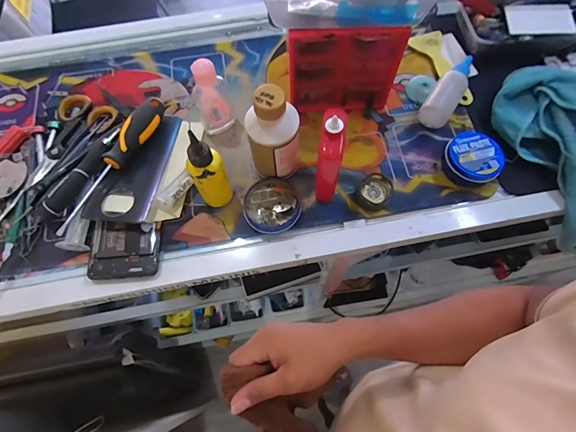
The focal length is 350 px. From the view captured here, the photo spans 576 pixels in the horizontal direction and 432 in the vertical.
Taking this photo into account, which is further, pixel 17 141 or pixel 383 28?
pixel 17 141

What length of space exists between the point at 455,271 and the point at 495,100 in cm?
75.0

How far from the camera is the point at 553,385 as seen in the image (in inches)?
8.30

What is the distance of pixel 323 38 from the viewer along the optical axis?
35.3cm

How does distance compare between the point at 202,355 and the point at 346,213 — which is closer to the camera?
the point at 346,213

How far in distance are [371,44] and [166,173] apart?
0.883ft

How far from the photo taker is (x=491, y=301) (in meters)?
0.398

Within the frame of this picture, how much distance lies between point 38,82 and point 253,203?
1.149 feet

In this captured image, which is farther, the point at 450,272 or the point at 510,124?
the point at 450,272

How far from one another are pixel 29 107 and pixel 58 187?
16.3cm

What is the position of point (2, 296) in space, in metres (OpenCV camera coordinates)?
(-0.305, 0.086, 0.374)

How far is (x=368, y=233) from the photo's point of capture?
402 mm

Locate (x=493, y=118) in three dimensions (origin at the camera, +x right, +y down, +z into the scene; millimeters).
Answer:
(255, -122, 436)

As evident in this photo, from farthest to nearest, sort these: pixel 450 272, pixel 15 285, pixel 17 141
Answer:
1. pixel 450 272
2. pixel 17 141
3. pixel 15 285

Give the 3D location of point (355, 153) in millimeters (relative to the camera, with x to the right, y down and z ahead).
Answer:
(84, -78, 435)

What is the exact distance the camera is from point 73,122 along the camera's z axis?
17.00 inches

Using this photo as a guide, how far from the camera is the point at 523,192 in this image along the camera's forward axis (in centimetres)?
41.1

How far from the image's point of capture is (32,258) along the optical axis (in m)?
0.388

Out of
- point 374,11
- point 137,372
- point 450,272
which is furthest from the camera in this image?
point 450,272

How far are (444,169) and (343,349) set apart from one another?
9.51 inches

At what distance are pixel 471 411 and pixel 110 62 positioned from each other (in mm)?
565

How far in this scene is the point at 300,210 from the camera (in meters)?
0.399

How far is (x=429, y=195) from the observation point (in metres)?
0.411
